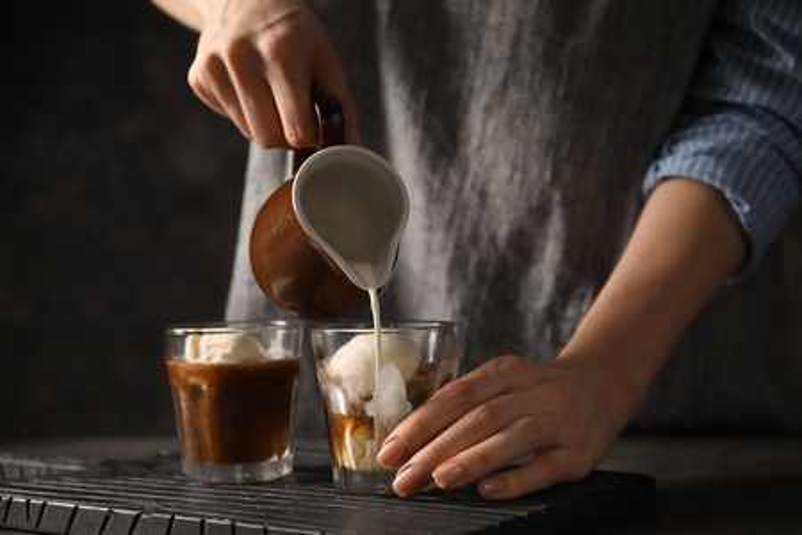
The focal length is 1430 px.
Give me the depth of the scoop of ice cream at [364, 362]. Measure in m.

Close to 0.776 m.

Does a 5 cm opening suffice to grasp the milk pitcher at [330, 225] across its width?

No.

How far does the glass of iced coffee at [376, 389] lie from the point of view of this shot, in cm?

About 77.3 cm.

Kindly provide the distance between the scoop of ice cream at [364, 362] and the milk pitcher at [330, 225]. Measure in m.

Roughly 0.082 m in a straight line.

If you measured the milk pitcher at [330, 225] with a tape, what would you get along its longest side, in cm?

close to 12.3 cm

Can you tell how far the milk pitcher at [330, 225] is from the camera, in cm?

80.2 cm or so.

